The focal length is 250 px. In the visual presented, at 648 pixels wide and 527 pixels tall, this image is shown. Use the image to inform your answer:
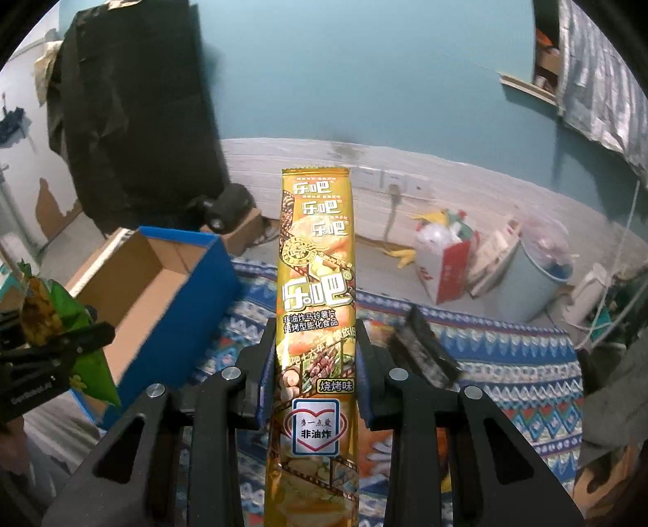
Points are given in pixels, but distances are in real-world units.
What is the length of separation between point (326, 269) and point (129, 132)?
0.827m

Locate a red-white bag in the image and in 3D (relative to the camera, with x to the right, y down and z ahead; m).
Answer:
(445, 260), at (0.346, -0.008, 0.666)

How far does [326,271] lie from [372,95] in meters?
0.742

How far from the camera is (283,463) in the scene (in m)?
0.074

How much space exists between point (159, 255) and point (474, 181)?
0.894m

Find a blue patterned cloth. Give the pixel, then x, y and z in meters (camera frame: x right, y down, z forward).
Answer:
[510, 367], at (0.286, 0.157, 0.283)

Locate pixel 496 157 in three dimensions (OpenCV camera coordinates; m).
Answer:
(0.536, -0.326, 0.601)

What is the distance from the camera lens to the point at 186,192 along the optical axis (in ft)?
2.777

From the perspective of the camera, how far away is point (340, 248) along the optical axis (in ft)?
0.367

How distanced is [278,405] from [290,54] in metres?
0.882

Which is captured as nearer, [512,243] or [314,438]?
[314,438]

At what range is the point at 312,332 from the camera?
0.327 feet

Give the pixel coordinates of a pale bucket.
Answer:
[539,277]

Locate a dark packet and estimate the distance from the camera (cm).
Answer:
(424, 347), 25.6 cm

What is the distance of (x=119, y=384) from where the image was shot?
17.2cm

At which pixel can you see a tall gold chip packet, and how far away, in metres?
[317,285], 0.107 metres

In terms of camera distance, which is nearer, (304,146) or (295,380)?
(295,380)

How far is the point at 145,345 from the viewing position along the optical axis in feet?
0.702

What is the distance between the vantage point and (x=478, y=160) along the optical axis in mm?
635

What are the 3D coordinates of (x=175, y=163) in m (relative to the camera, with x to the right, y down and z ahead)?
(-0.529, -0.361, 0.746)

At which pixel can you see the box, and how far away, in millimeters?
(161, 277), 449 millimeters

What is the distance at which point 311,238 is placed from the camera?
113 mm

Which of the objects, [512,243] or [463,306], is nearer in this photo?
[512,243]
